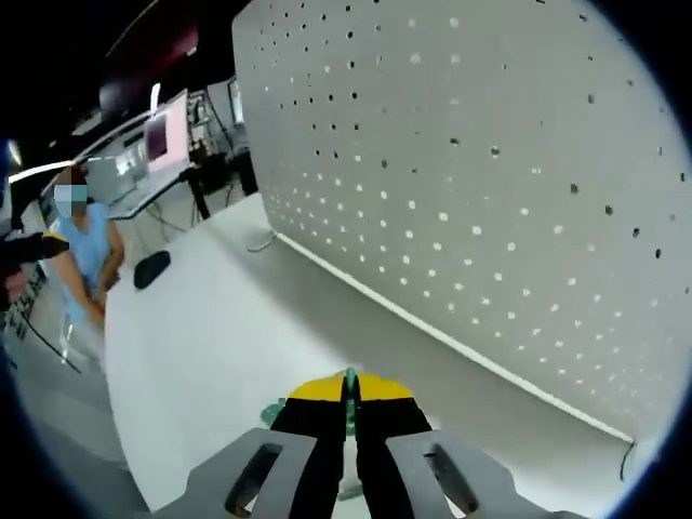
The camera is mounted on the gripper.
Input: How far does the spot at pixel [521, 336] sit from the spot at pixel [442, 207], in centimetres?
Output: 12.8 centimetres
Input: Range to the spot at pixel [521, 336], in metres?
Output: 0.147 metres
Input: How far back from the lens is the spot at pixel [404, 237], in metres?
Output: 0.190 metres
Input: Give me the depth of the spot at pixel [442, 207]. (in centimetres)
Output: 14.8 centimetres
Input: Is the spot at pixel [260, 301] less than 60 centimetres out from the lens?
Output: yes
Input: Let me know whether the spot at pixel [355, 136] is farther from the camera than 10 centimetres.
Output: yes
